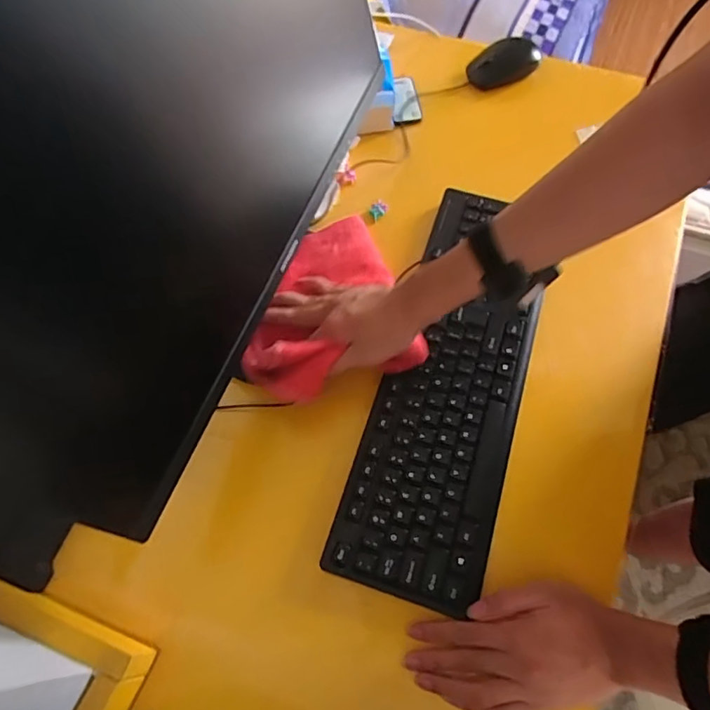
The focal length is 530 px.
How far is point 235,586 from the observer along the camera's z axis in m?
0.611

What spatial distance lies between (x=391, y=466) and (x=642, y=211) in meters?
0.289

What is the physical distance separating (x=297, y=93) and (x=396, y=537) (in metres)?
1.052

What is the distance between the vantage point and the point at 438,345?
0.536 metres

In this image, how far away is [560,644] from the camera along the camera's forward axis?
394 millimetres

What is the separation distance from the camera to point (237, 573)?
0.608m

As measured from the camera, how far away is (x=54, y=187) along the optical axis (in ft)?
2.235

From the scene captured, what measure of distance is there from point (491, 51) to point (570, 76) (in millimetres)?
115

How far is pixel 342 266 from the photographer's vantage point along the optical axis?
0.557m

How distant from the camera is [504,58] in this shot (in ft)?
2.328

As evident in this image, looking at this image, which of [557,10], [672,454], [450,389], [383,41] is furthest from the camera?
[672,454]

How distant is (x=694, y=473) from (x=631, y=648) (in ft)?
3.428

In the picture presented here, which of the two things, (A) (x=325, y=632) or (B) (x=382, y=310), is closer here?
(B) (x=382, y=310)

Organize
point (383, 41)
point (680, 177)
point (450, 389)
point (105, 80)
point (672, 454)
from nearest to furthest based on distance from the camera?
point (680, 177)
point (450, 389)
point (105, 80)
point (383, 41)
point (672, 454)

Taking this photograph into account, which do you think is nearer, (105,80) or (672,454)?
(105,80)

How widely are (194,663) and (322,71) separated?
44.55 inches

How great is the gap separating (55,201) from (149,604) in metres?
0.515

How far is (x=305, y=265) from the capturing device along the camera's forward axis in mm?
559

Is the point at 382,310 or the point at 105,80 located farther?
the point at 105,80

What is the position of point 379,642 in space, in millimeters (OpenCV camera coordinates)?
(33, 388, 712)

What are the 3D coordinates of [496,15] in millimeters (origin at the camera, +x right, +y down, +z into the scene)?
(270, -650, 1010)

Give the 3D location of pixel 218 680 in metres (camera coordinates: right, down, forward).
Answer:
(-0.163, 0.389, 0.632)

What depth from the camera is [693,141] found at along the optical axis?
34.7 cm
